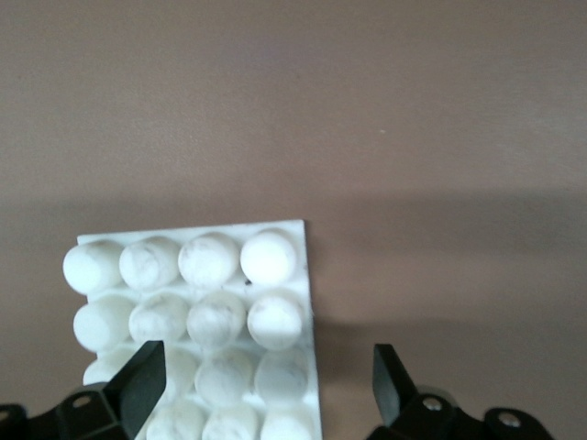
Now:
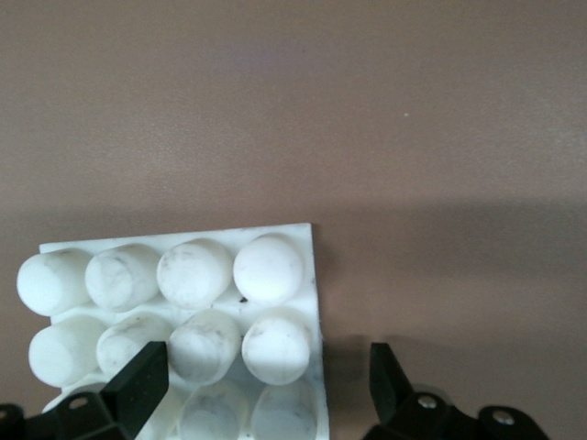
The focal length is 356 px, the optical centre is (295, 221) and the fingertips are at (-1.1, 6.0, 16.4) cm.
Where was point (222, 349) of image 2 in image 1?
[231, 322]
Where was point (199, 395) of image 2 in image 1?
[213, 359]
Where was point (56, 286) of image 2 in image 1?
[96, 271]
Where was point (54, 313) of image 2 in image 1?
[94, 293]
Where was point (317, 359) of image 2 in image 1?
[308, 331]
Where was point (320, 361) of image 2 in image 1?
[311, 332]
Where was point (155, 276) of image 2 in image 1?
[177, 263]
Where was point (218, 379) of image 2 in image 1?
[228, 345]
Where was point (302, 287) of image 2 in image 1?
[296, 272]
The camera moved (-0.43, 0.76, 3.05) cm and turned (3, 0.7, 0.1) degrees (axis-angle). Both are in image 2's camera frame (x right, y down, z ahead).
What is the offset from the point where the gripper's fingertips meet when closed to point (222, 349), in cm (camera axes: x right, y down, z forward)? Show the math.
Same point in image 1: (231, 322)
Lens distortion: small
With the camera's turn undone = (231, 322) rotated by (-3, -0.7, -0.1) degrees = (226, 343)
Shift in y = 343 - 349 = -6 px, too small to triangulate
Depth by eye ≈ 14.1 cm
Right of the camera = (x - centre x) · depth / focal length = (222 - 295) · 14.1 / 356 = -2.9 cm
Down from the camera = (y - centre y) · depth / focal length = (349 - 221) · 14.1 / 356 = 5.1 cm
From the fingertips = (right, down, depth) - fingertips = (-2.9, 5.1, 14.1) - (-1.1, 6.0, 16.4) = (-1.8, -0.9, -2.3) cm
If I closed now, would that point be between the fingertips? maybe
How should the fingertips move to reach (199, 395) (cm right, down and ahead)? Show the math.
Same point in image 1: (213, 359)
Lens distortion: small, but the shift is too small to rely on once the turn is undone
Depth by eye ≈ 15.0 cm
Right of the camera = (x - centre x) · depth / focal length = (199 - 295) · 15.0 / 356 = -4.0 cm
Down from the camera = (y - centre y) · depth / focal length = (395 - 221) · 15.0 / 356 = 7.3 cm
From the fingertips = (right, down, depth) - fingertips = (-4.0, 7.3, 15.0) - (-1.1, 6.0, 16.4) = (-2.9, 1.3, -1.4) cm
If I closed now, would that point be between the fingertips? maybe
